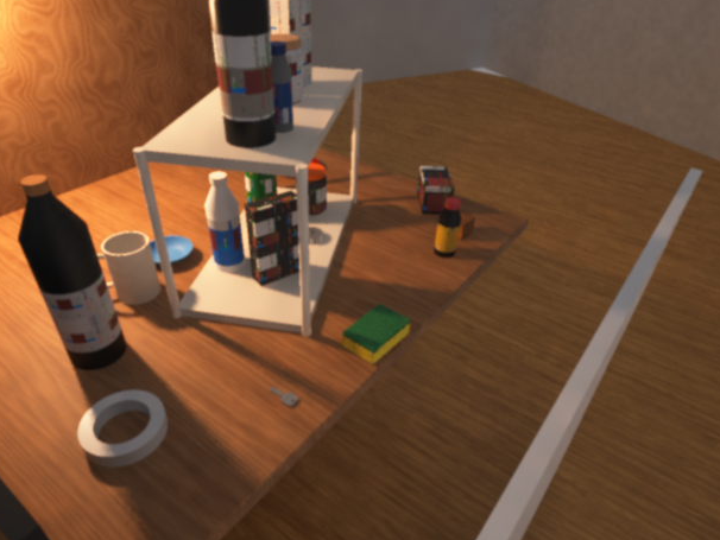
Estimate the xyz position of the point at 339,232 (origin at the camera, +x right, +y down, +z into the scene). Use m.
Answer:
(-0.046, -0.084, 1.144)

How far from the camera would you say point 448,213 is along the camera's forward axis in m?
1.055

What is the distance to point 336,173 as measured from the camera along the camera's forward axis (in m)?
1.426

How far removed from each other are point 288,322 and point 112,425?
317 millimetres

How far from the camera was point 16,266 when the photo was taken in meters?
1.020

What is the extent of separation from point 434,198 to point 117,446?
0.860 metres

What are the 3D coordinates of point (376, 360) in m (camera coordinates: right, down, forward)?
(0.027, 0.150, 0.844)

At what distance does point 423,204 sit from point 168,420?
2.523 ft

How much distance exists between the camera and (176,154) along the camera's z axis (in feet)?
2.405

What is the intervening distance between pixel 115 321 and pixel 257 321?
8.98 inches

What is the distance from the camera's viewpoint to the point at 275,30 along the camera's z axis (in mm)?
911

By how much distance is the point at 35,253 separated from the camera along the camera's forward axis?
67.3 centimetres

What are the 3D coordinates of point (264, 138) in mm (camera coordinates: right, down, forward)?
(-141, -194, 757)

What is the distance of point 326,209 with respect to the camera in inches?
48.23

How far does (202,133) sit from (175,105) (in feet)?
2.451

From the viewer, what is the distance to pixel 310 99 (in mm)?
948

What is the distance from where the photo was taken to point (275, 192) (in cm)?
113.9
